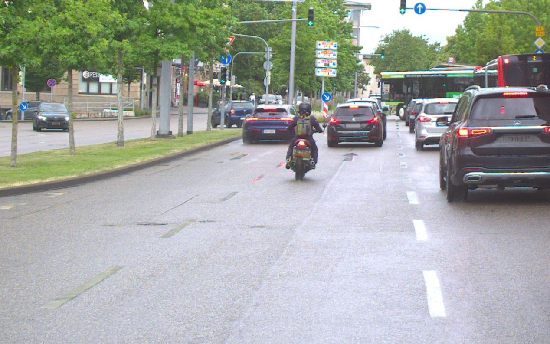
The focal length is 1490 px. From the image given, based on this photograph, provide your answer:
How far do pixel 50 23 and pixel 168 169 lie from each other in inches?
192

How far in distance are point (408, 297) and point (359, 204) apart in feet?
36.0

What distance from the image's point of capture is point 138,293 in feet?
41.4

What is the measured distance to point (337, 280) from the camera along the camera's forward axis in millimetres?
13598

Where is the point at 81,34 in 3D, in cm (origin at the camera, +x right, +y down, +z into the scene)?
(-425, -301, 3259)

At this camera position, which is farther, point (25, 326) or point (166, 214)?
point (166, 214)

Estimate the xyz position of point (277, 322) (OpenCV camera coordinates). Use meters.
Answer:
(0.02, 1.10, 10.95)

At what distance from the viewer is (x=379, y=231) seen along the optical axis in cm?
1871

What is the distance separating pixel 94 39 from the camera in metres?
37.8

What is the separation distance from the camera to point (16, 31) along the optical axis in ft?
105

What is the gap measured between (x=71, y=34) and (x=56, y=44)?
590 centimetres

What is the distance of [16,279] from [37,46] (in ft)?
62.6

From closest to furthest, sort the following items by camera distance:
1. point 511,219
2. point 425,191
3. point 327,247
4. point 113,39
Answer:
point 327,247, point 511,219, point 425,191, point 113,39

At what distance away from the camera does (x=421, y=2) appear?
236 ft

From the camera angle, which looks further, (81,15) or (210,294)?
(81,15)

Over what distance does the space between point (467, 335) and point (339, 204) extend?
1291 cm

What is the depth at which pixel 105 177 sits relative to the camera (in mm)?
29805

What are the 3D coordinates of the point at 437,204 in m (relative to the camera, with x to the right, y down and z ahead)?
(2.52, 0.51, 23.09)

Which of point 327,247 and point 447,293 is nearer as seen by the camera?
point 447,293

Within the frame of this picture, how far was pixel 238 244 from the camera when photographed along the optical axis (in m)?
17.2

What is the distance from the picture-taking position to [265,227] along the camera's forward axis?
19121 millimetres

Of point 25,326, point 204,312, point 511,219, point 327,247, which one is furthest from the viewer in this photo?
point 511,219

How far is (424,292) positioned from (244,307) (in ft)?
5.72
